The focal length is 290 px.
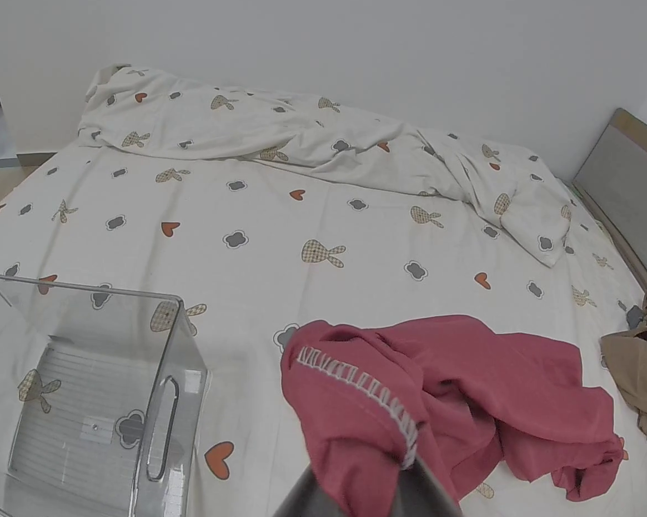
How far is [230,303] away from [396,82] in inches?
35.56

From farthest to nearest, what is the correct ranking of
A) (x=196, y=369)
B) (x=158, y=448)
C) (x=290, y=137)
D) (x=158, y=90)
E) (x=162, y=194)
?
(x=158, y=90) > (x=290, y=137) > (x=162, y=194) > (x=196, y=369) > (x=158, y=448)

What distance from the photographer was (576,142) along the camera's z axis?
0.910 meters

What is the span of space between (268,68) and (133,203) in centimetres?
67.1

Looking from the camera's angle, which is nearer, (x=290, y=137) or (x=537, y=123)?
(x=290, y=137)

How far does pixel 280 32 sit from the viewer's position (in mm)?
836

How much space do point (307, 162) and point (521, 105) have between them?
860 mm

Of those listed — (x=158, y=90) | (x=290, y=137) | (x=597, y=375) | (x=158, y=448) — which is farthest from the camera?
(x=158, y=90)

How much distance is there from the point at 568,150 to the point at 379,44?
90.8cm

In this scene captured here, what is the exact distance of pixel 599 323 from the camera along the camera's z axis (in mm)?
467

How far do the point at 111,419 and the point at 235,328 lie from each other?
0.209 metres

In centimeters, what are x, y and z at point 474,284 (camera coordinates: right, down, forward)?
(29.3, 4.8, 51.5)

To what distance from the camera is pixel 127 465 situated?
25.8 cm

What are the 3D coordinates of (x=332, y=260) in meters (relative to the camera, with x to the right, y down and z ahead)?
(0.017, 0.003, 0.522)

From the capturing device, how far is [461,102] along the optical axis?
90.0cm

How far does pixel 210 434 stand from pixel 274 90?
3.439 feet

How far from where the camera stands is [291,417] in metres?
0.325

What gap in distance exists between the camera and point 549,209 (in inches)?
24.74

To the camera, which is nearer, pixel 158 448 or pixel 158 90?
pixel 158 448

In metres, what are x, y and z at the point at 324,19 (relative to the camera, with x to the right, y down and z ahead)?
(-0.021, -0.779, 0.792)

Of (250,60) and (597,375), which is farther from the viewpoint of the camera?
(250,60)

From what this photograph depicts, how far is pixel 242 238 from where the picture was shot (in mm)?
538

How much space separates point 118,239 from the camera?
0.502 metres
